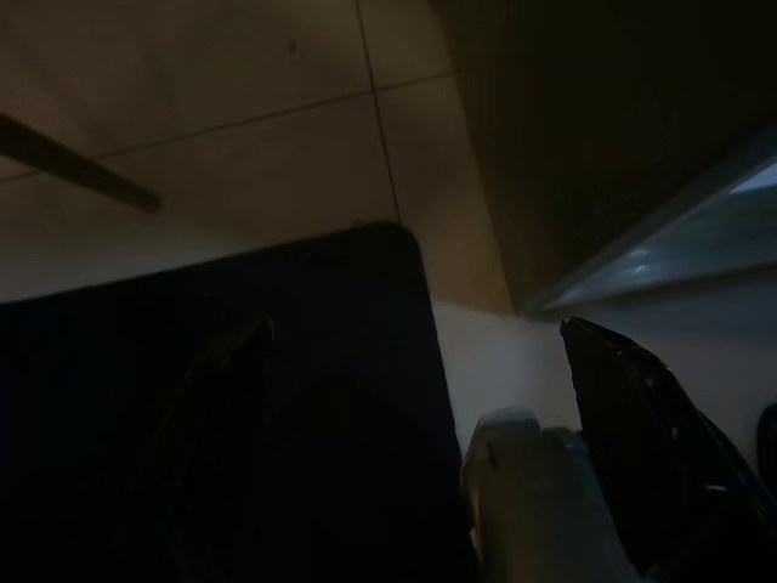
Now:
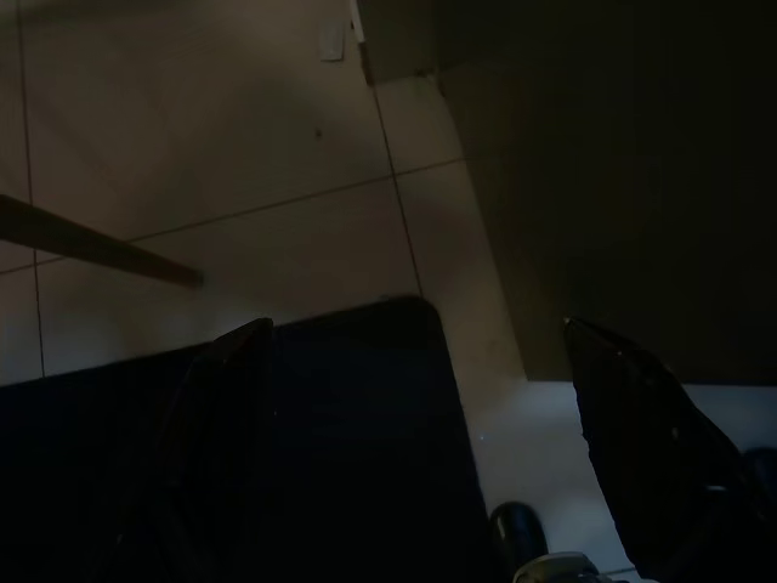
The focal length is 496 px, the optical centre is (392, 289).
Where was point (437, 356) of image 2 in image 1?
[414, 289]
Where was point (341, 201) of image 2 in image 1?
[315, 117]
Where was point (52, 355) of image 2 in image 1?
out of view
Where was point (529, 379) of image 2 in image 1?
[517, 314]
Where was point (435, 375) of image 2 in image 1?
[410, 310]
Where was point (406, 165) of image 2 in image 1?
[388, 79]
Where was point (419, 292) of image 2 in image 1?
[396, 217]
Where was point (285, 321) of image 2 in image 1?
[248, 248]
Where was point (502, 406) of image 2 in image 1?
[484, 346]
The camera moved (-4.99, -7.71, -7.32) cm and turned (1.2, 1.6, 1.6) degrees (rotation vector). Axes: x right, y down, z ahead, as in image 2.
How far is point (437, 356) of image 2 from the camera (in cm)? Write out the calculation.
Match in image 1: (414, 289)
Lens distortion: small
Without the rotation = (414, 289) rotated by (-1.2, -1.6, -1.6) degrees = (400, 299)
Parallax in y = 299 - 356 = -57 px
Pixels from centre = 299 - 289 = 10 px
Depth = (focal length * move down - pixels from centre * move ahead) / parallax = (496 * (-7.71) - 10 * (-7.32)) / (-57) = (-3824.16 - (-73.2)) / (-57) = -3750.96 / (-57) = 65.8 cm
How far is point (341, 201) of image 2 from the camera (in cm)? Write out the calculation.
Match in image 1: (315, 117)
Lens distortion: small
Without the rotation = (315, 117) rotated by (-1.2, -1.6, -1.6) degrees = (297, 130)
Parallax in y = 130 - 201 = -71 px
Pixels from centre = 130 - 289 = -159 px
Depth = (focal length * move down - pixels from centre * move ahead) / parallax = (496 * (-7.71) - (-159) * (-7.32)) / (-71) = (-3824.16 - 1163.88) / (-71) = -4988.04 / (-71) = 70.3 cm
